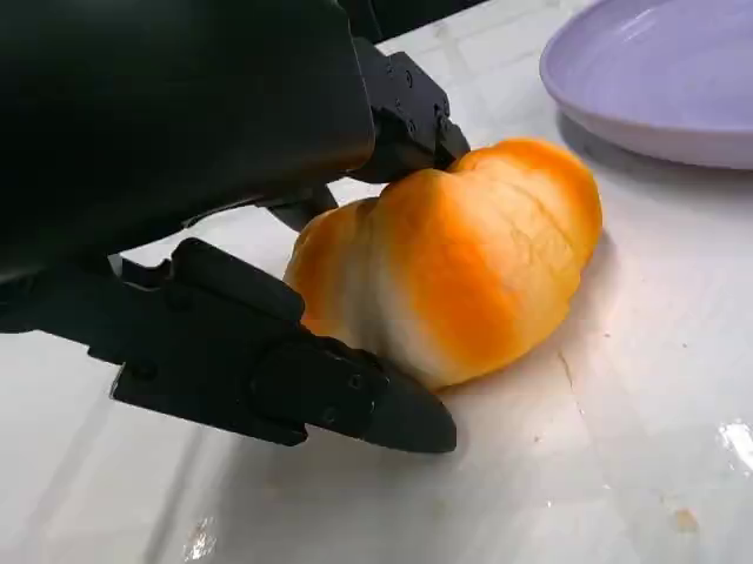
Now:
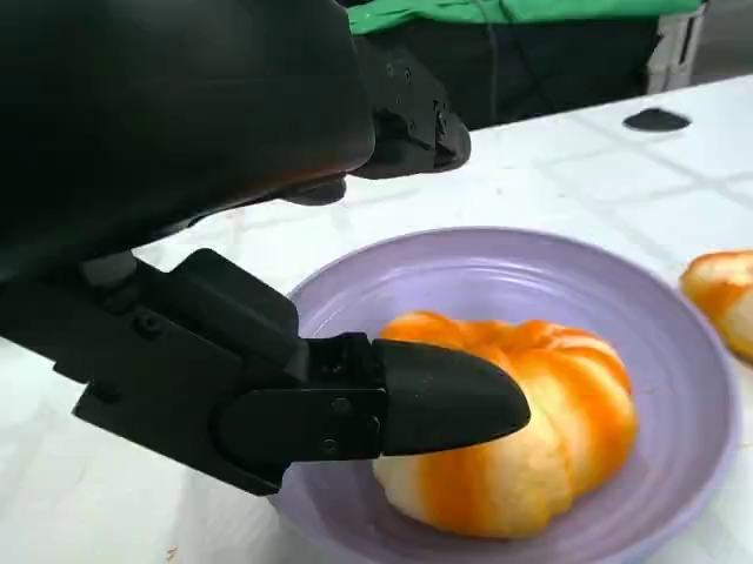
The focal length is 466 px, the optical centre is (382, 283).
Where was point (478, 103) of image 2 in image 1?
out of view
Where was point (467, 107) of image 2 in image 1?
out of view
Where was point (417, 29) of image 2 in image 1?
out of view
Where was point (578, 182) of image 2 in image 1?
out of view
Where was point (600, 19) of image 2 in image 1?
out of view
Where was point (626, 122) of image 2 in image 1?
out of view
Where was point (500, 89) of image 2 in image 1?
out of view
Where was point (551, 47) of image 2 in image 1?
out of view
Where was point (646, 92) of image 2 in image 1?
out of view
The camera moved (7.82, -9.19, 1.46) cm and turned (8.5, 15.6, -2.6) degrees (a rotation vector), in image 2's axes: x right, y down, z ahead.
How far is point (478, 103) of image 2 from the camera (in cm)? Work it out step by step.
Match in image 1: out of view, so can't triangulate
Depth by eye ≈ 69.7 cm
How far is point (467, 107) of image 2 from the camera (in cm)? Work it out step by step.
Match in image 1: out of view, so can't triangulate
Depth by eye ≈ 69.9 cm
